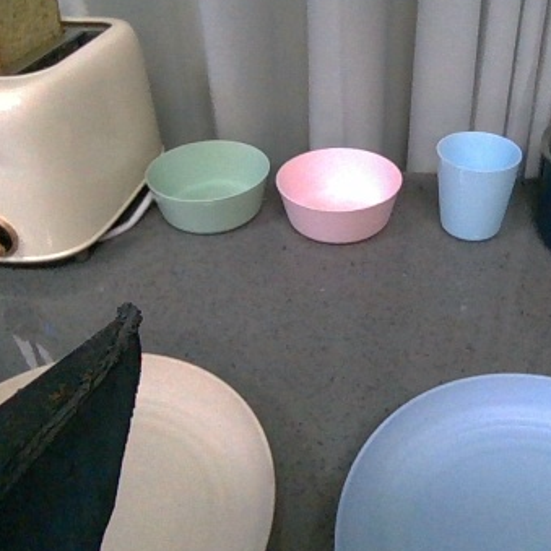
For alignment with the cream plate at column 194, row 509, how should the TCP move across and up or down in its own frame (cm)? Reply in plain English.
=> 9.6 cm left and 26.3 cm down.
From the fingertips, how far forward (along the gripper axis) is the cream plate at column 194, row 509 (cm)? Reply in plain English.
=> I'd say 14.5 cm.
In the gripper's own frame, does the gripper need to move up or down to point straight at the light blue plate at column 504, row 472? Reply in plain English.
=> It's down.
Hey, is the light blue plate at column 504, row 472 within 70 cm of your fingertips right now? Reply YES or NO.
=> YES
